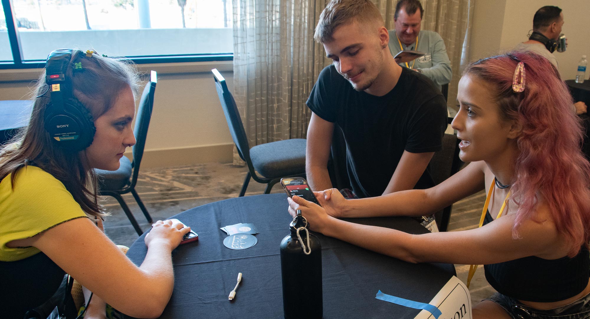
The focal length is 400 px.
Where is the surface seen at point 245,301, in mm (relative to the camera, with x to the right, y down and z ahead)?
(-113, 325, 912)

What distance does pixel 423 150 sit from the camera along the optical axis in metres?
1.51

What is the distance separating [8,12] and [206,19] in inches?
60.8

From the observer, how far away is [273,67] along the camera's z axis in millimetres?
3617

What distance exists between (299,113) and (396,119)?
2.26m

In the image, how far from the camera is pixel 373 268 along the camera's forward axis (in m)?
1.03

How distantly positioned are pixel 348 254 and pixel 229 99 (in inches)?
55.8

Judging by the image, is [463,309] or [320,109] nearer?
[463,309]

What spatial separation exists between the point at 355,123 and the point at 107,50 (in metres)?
2.77

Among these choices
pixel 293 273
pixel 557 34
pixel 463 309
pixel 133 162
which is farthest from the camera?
pixel 557 34

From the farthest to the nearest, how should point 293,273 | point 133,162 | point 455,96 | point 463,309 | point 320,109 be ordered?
point 455,96
point 133,162
point 320,109
point 463,309
point 293,273

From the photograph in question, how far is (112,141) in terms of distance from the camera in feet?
3.44

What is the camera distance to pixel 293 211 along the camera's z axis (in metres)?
1.28

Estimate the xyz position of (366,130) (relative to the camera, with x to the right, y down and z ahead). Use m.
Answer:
(0.30, -0.12, 1.68)

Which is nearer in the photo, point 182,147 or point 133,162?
point 133,162

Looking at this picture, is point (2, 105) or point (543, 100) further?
point (2, 105)

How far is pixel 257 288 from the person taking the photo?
0.96 metres

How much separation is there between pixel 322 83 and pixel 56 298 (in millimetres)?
1271

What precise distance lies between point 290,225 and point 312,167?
3.43ft

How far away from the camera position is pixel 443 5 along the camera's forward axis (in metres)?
3.82

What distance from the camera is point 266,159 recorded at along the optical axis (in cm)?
244

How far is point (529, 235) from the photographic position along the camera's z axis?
3.15 ft

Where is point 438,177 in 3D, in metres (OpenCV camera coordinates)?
(0.81, 0.10, 2.26)
